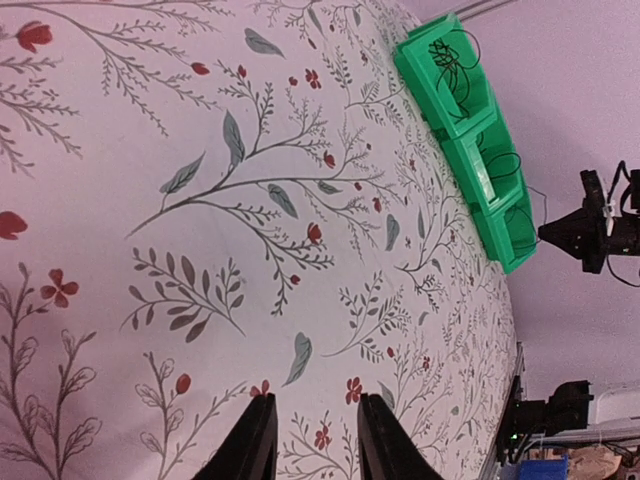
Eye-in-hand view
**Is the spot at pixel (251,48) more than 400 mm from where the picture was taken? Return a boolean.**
False

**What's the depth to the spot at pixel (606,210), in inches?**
13.5

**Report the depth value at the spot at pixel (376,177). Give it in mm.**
252

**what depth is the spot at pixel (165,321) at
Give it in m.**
0.112

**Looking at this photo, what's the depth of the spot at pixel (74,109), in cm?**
9.7

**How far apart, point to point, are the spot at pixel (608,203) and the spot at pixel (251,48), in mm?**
459

